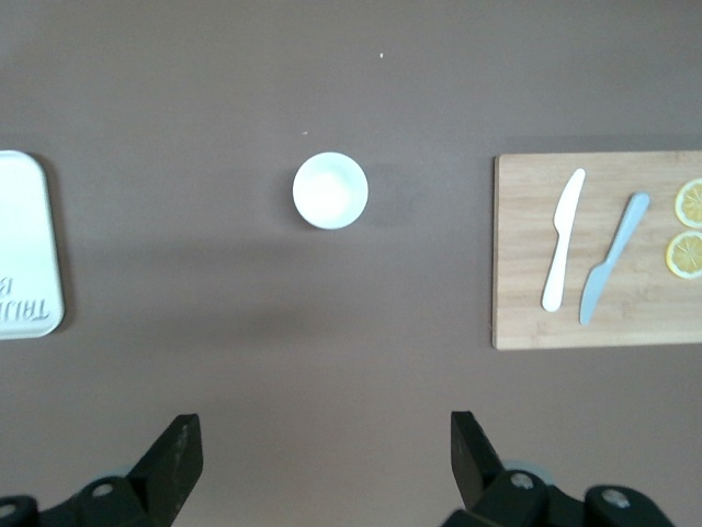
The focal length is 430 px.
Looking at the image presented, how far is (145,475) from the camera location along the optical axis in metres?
0.11

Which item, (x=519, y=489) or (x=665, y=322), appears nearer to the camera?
(x=519, y=489)

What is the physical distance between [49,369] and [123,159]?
28.0cm

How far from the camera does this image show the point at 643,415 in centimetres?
55.8

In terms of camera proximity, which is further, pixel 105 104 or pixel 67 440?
pixel 67 440

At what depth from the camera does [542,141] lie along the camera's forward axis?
1.679 feet

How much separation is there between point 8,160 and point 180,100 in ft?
0.70

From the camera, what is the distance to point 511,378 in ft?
1.79

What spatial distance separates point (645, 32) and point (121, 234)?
672mm

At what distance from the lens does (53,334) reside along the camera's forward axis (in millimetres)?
523

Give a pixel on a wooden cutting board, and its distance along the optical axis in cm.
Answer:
(598,251), 51.6 cm

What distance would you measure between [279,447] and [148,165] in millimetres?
388

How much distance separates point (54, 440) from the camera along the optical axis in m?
0.54

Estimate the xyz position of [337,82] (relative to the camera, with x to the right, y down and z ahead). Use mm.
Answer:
(-19, -214, 498)

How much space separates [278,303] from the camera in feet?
1.73

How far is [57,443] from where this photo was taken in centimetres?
54.0

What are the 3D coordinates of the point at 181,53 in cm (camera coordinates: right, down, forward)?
(-20.0, -24.6, 48.8)

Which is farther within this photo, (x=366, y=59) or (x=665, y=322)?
(x=665, y=322)
